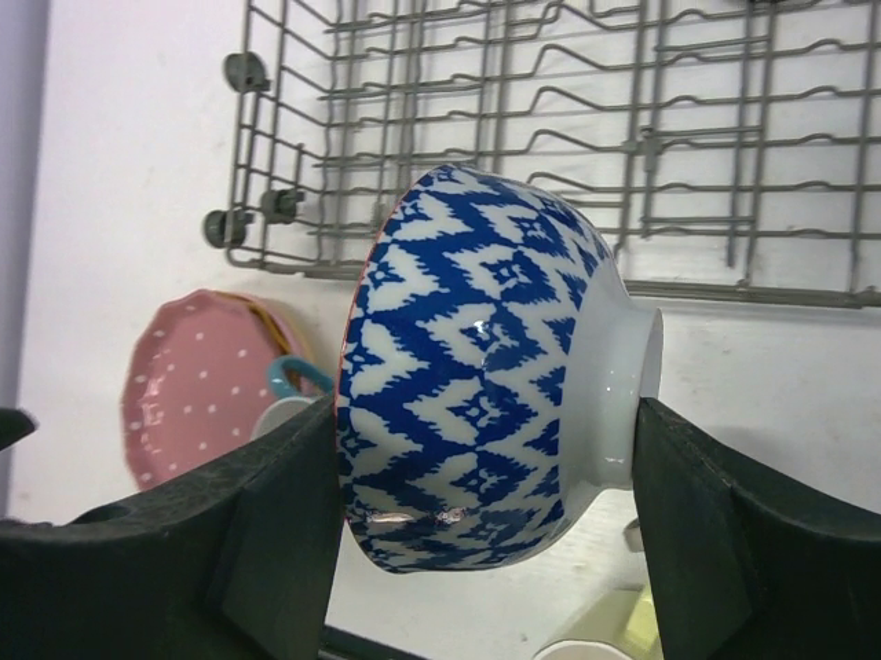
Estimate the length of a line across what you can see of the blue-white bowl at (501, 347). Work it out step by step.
Physical span ≈ 6.5 cm
Edges: (343, 344), (632, 427)
Apparent span = √((632 - 343)² + (427 - 344)²) = 301 px
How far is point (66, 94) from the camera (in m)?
0.67
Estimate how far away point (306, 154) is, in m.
0.50
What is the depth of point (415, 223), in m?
0.12
